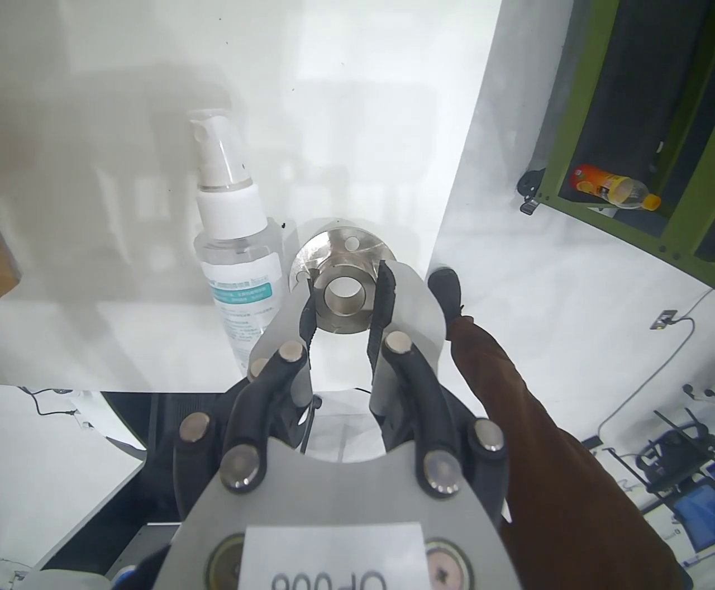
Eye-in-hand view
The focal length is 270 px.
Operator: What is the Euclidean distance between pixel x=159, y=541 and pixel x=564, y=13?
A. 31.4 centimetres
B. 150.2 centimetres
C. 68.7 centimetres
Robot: B
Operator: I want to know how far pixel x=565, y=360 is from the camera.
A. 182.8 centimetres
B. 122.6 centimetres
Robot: B
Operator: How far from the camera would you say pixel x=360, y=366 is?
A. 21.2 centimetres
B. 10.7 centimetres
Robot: A
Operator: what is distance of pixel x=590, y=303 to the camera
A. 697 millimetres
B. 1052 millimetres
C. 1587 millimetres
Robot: B
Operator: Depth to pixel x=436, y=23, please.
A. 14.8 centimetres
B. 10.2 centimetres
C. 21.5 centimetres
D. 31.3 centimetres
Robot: B
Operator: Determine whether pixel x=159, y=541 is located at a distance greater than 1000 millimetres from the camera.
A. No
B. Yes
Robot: A
